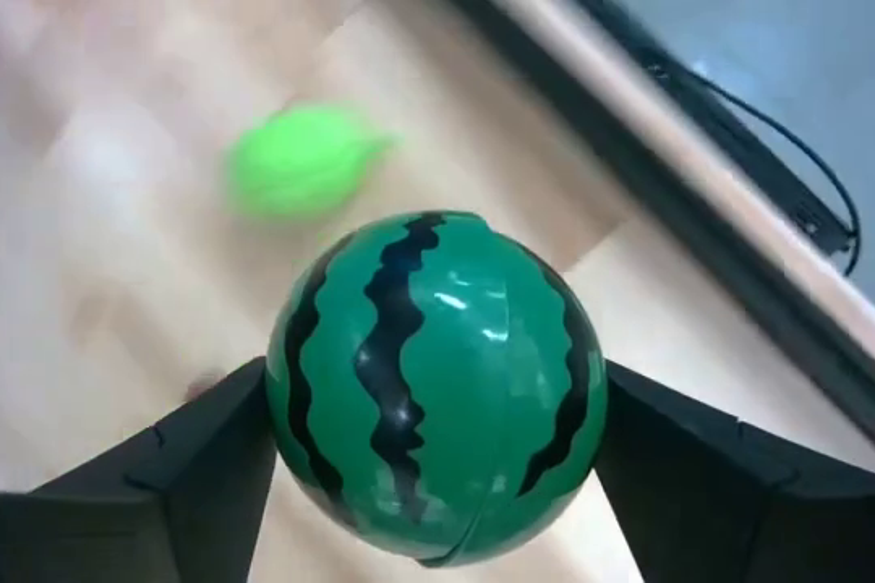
Does reaching the light green fruit mean moving the hand left or right? Answer: left
Are the gripper fingertips closer than 0.08 meters to the striped green toy watermelon? Answer yes or no. Answer: yes
Using the camera on the wrist, should the hand be nudged up or down to point right at the light green fruit? Answer: up
